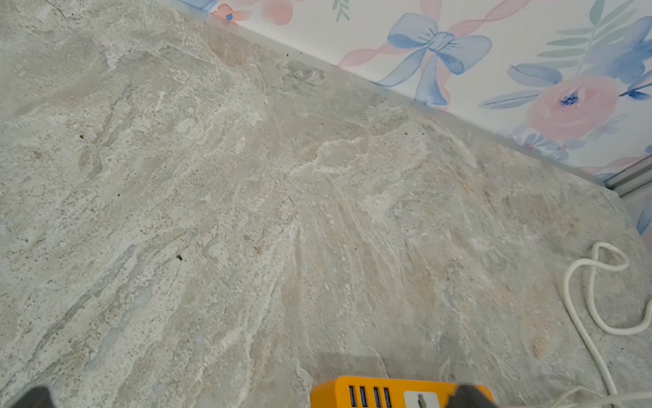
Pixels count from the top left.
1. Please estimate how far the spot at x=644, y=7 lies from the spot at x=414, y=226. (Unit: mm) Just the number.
399
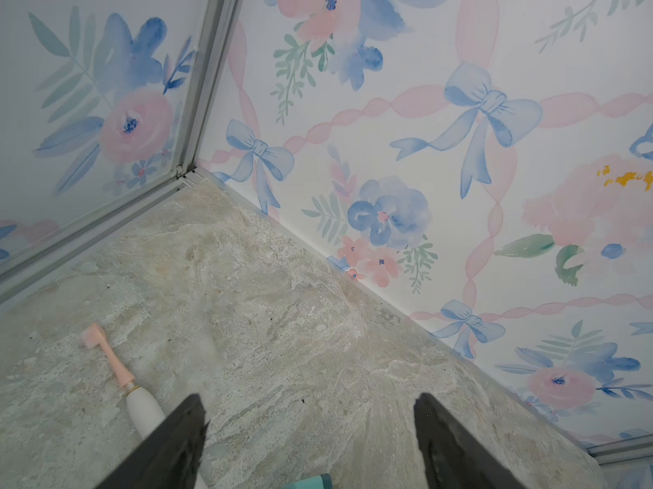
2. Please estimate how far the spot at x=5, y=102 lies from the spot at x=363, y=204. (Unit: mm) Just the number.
476
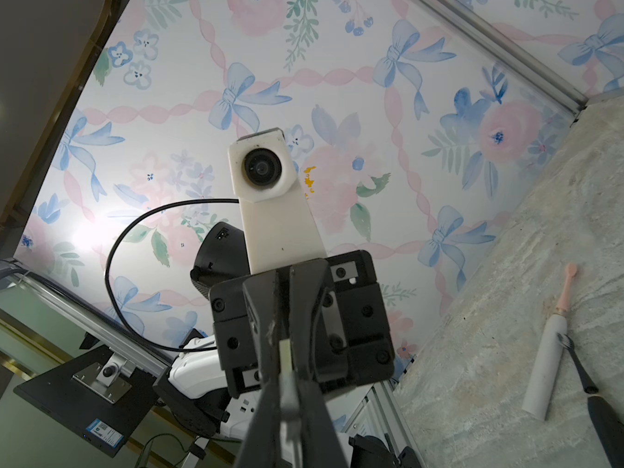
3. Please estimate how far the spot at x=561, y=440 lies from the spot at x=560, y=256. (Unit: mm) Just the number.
258
